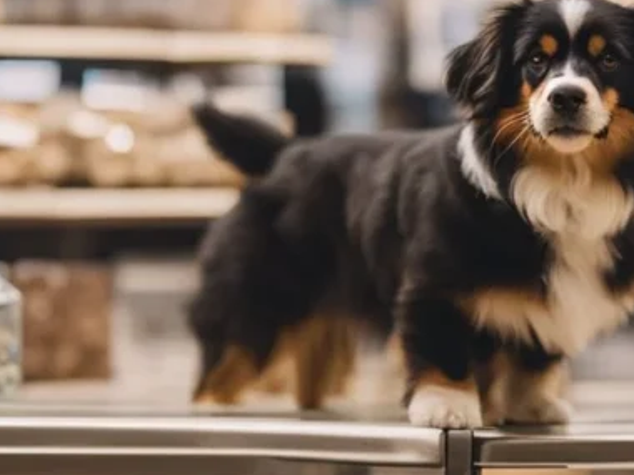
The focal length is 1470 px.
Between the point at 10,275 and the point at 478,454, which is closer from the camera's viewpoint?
the point at 478,454

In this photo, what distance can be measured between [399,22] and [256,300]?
294 cm

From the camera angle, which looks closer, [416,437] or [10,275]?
[416,437]

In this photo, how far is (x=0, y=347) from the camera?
257cm

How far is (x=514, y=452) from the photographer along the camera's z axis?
6.36 feet

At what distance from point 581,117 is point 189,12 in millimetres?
3075

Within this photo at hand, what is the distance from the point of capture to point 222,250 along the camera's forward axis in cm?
254

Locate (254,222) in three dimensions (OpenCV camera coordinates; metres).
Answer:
(-0.11, -0.03, 2.52)

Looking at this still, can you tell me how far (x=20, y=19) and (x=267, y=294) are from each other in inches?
102

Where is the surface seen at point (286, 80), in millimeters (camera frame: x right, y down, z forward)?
(-113, -584, 5507)

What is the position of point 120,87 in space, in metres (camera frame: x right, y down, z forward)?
(-0.64, -0.49, 4.86)

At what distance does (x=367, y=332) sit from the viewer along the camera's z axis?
2.51 m

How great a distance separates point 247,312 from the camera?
98.9 inches

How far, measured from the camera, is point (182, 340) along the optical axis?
462cm

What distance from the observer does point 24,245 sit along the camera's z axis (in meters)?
5.38

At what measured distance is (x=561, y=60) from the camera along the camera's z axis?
2014mm

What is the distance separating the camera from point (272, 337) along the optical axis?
2.52 meters

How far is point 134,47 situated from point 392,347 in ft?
8.63

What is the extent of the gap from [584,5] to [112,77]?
133 inches

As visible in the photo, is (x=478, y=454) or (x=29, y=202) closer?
(x=478, y=454)

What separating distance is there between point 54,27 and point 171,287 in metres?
0.92
